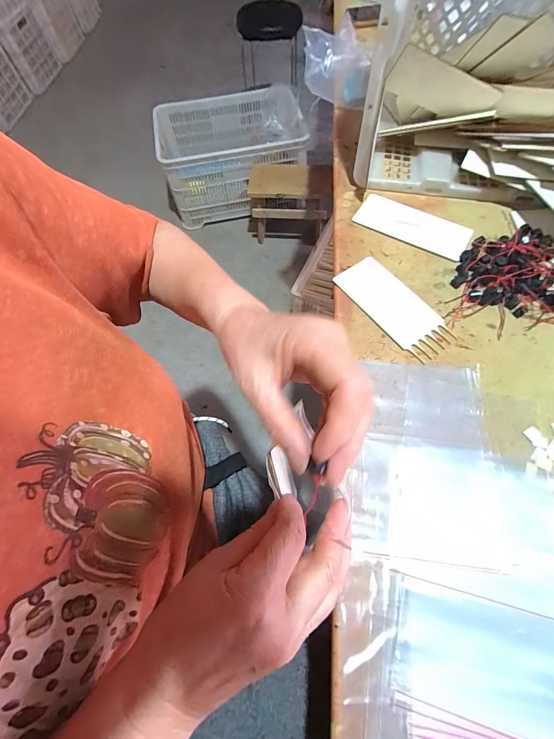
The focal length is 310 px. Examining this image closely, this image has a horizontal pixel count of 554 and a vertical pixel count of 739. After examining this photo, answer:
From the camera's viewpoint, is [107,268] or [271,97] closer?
[107,268]

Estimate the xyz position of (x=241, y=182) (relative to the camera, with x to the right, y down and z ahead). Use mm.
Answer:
(-153, -796, 1322)

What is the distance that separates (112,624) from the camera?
22.5 cm

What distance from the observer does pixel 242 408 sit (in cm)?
107.7

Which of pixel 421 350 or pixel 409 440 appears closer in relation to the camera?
pixel 409 440

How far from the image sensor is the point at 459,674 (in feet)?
0.744

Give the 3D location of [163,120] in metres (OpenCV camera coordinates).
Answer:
(-0.493, -1.082, 1.350)

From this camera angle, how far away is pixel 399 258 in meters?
0.403

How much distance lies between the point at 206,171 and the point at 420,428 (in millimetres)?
1401

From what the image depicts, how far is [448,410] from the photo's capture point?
315 mm

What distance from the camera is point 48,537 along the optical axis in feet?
0.588

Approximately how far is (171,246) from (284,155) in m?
1.194

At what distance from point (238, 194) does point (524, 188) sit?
1209 mm

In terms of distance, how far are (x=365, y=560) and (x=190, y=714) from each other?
155 millimetres

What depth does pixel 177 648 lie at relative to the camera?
0.509ft

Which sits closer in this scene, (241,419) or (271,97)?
(241,419)

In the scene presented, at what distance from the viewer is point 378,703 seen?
0.731 ft

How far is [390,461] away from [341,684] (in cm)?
16.9

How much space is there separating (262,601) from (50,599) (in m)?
0.128

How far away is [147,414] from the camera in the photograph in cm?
25.7

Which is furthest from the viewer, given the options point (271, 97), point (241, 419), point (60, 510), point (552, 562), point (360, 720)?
point (271, 97)

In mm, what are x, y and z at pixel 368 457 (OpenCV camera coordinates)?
(87, 83, 294)

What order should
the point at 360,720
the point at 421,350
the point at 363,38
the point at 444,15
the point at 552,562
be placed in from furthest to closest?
the point at 363,38 → the point at 444,15 → the point at 421,350 → the point at 552,562 → the point at 360,720
